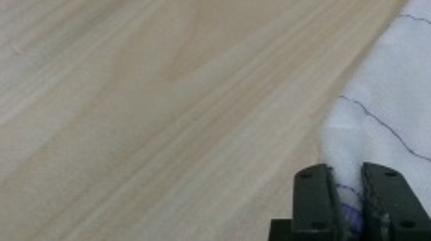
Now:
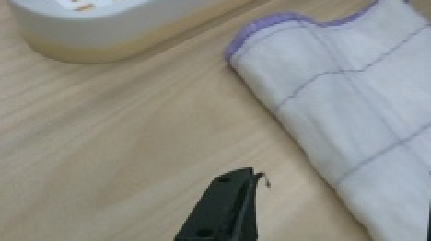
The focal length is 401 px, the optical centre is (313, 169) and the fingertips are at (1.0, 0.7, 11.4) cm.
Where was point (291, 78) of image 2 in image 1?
out of view
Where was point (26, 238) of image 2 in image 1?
[108, 116]
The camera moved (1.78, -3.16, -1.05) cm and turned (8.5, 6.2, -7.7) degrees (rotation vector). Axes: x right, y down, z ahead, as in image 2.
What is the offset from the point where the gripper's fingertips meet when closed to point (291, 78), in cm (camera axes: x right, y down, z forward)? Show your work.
Same point in image 1: out of view, so can't triangulate
Estimated depth ~ 18.4 cm
Right of the camera = (x - centre x) * depth / focal length = (291 - 313) * 18.4 / 401 = -1.0 cm
Down from the camera = (y - centre y) * depth / focal length = (78 - 169) * 18.4 / 401 = -4.2 cm
Offset = (right, down, depth) - fingertips = (-1.0, -4.2, 18.4) - (1.0, 0.7, 11.4) = (-2.0, -4.9, 7.0) cm
Between the fingers? no
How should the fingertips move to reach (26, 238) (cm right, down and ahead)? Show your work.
Same point in image 1: (108, 116)
Lens distortion: small
Corrected for the turn = (108, 116) rotated by (-8.5, -6.2, 7.7) degrees = (59, 143)
Parallax in y = 143 - 238 = -95 px
Pixels from centre = 143 - 169 = -26 px
Depth = (focal length * move down - pixels from centre * move ahead) / parallax = (401 * (-3.16) - (-26) * (-1.05)) / (-95) = (-1267.16 - 27.3) / (-95) = -1294.46 / (-95) = 13.6 cm
Right of the camera = (x - centre x) * depth / focal length = (26 - 313) * 13.6 / 401 = -9.7 cm
Down from the camera = (y - centre y) * depth / focal length = (238 - 169) * 13.6 / 401 = 2.3 cm
Offset = (right, down, depth) - fingertips = (-9.7, 2.3, 13.6) - (1.0, 0.7, 11.4) = (-10.7, 1.6, 2.2) cm
Between the fingers? no
